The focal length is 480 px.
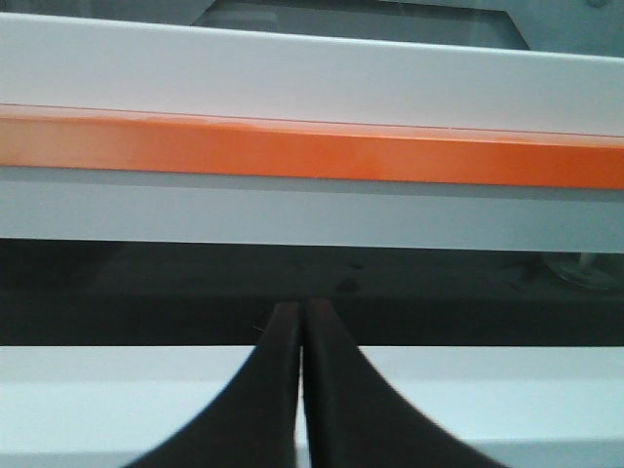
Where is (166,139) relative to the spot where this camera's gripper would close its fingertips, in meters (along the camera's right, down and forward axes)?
(-0.057, -0.060, 0.079)

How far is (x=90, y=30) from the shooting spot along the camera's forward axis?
0.661 feet

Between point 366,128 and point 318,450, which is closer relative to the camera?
point 318,450

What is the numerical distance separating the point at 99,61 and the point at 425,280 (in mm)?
287

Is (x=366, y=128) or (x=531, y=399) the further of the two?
(x=531, y=399)

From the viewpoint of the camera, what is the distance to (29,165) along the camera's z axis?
20.1 cm

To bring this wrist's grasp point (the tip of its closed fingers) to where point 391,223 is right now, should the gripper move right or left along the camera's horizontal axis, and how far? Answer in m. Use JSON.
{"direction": "right", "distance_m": 0.045}

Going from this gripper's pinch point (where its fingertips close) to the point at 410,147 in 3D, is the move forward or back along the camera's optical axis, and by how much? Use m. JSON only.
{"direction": "forward", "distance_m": 0.090}

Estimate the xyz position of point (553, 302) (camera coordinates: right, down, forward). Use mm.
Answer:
(193, 70, 372)

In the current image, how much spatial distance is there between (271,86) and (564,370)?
0.218 m

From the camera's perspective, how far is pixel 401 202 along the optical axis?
235 millimetres

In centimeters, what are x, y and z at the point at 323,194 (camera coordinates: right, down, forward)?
(1.0, -0.8, 23.1)

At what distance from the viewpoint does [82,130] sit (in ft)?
0.644

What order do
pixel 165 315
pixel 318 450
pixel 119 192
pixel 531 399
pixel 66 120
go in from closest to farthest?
pixel 318 450 < pixel 66 120 < pixel 119 192 < pixel 531 399 < pixel 165 315

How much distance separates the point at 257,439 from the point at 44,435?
7.34 inches

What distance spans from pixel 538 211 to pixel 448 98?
7.4cm

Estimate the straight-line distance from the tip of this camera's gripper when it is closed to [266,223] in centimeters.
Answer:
11.9

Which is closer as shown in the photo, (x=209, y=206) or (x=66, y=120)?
(x=66, y=120)

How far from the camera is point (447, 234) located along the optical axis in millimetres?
247

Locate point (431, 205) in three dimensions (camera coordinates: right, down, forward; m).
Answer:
(0.064, -0.003, 0.237)

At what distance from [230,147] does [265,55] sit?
45 mm

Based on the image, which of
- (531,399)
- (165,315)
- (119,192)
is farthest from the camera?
(165,315)

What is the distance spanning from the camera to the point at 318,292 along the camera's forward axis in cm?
35.9

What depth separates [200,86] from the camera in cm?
21.4

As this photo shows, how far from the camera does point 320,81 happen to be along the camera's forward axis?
0.218 metres

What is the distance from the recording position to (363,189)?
23.1cm

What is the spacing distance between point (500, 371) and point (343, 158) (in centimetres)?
14.9
